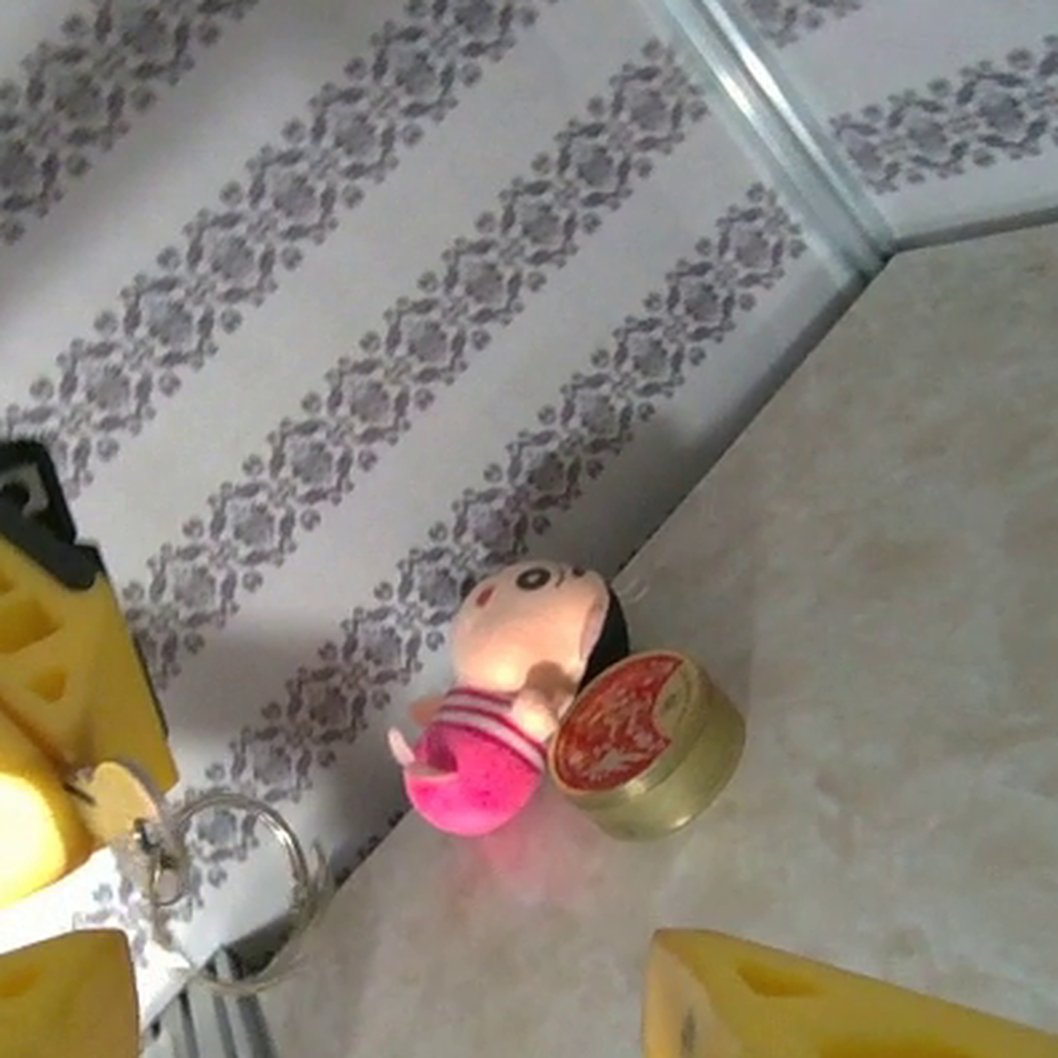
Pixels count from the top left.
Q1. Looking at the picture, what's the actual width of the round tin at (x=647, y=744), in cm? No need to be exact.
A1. 9 cm wide.

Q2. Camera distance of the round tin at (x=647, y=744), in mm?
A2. Approximately 521 mm.

